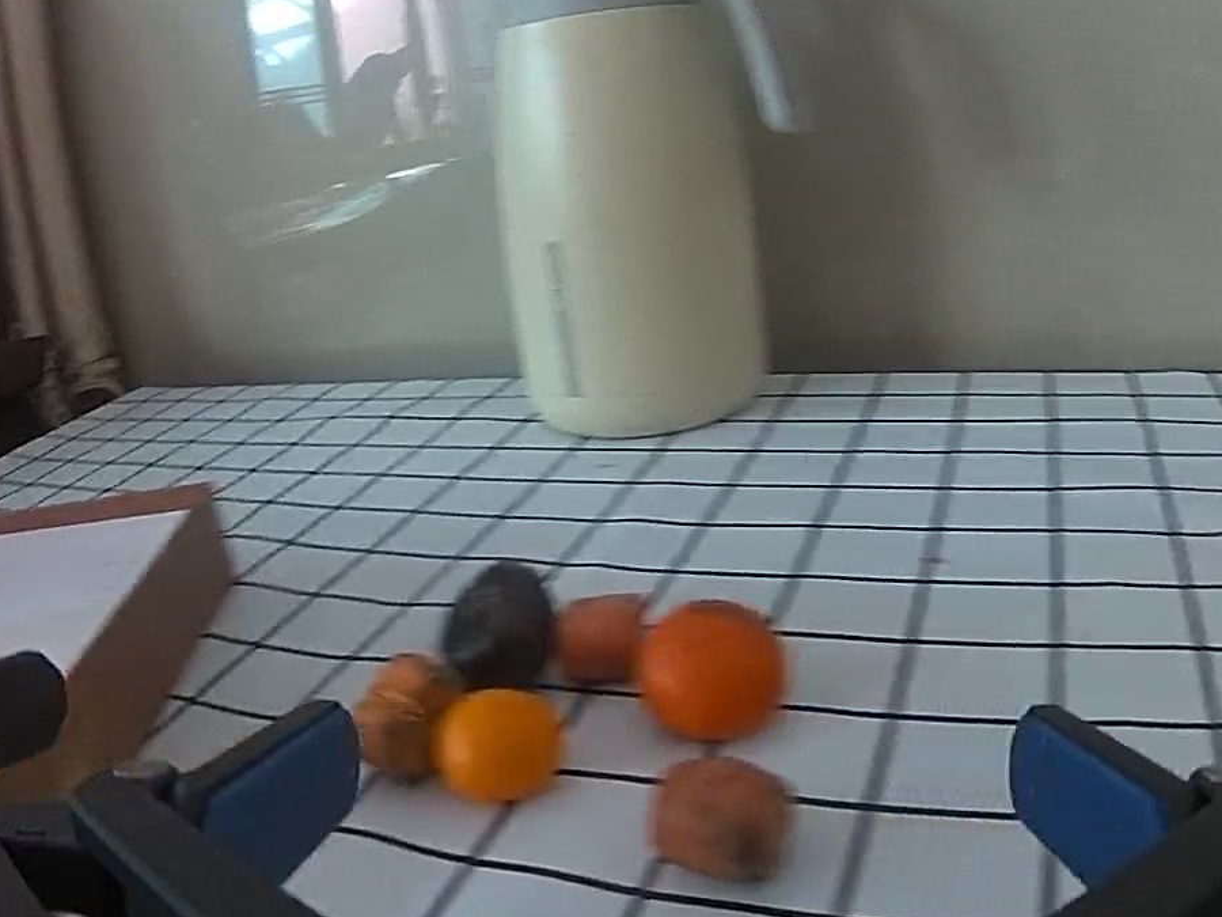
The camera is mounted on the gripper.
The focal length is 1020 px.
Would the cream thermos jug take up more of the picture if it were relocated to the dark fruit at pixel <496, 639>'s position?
Yes
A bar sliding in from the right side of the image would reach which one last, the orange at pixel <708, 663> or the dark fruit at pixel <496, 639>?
The dark fruit
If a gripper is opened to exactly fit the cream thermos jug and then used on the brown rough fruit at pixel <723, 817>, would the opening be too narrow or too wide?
Too wide
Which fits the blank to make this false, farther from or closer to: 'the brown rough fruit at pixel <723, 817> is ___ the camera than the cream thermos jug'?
Farther from
